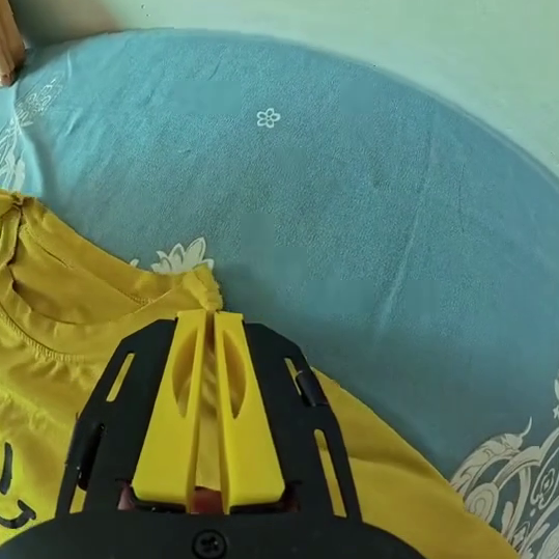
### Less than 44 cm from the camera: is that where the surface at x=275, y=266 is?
yes

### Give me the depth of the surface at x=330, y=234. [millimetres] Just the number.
252

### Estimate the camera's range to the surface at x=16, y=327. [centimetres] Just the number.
22.0

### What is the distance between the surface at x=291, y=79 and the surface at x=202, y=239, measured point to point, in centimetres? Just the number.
22.0

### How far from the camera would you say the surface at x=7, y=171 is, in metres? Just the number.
0.302

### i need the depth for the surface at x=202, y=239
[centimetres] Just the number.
25.4

